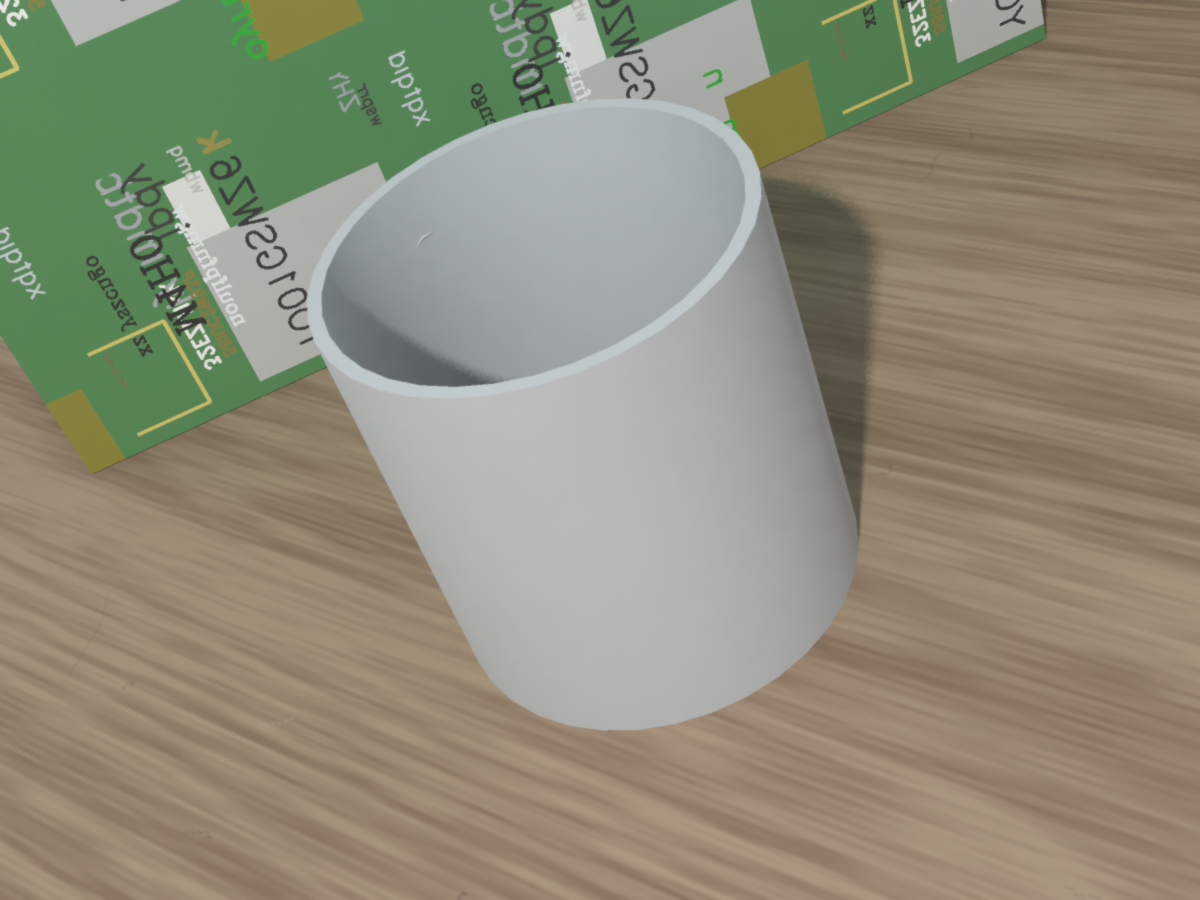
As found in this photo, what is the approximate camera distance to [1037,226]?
1.492 ft

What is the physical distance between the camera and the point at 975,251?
0.455m

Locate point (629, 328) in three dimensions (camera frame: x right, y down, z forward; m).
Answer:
(0.007, -0.028, 0.413)

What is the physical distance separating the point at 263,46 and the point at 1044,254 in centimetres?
20.0

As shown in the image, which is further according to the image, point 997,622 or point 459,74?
point 459,74

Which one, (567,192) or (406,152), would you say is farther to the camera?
(406,152)

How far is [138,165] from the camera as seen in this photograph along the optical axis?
0.447 m

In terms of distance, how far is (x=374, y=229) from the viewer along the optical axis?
0.371 metres

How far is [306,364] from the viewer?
1.627 ft

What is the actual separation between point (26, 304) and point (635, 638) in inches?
7.89

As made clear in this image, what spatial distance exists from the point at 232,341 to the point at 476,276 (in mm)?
115

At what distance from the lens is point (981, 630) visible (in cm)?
36.6

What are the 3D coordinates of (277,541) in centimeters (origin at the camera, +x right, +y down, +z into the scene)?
(-8.1, 2.3, 45.1)

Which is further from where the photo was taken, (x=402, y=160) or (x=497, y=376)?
(x=402, y=160)

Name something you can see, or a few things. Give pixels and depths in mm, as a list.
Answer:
- mug [617,464]: 324 mm

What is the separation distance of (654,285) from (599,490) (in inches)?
3.48

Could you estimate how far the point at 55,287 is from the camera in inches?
18.05

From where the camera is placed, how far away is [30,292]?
0.457 meters
